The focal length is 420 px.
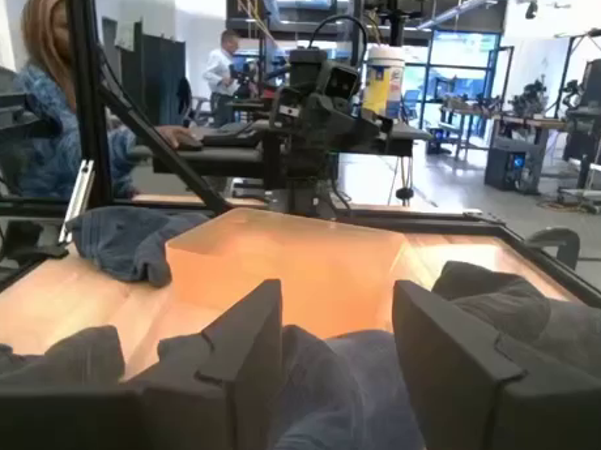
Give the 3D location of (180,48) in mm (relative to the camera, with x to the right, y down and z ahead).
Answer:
(-1447, -2134, 5132)

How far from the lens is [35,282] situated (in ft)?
1.784

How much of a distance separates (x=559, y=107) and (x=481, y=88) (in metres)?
0.966

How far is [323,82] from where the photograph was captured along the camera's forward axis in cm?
60.1

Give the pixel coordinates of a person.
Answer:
[52,106]

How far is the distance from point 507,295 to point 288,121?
1.115 feet

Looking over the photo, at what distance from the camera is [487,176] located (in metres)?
5.101

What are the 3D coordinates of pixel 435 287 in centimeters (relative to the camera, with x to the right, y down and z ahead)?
(16.5, 7.7, 51.7)

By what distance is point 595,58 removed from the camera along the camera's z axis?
4736 millimetres

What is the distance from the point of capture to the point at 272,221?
67.9 cm

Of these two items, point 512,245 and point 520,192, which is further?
point 520,192

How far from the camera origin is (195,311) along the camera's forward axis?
490 mm

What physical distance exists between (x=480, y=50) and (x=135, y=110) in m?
5.401

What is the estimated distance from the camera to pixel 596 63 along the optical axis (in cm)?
433.5

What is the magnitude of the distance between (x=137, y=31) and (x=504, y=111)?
4144 mm

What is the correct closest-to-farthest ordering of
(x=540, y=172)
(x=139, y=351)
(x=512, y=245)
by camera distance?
(x=139, y=351), (x=512, y=245), (x=540, y=172)

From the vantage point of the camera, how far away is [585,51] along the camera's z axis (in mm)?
4792

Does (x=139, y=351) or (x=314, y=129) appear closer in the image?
(x=139, y=351)
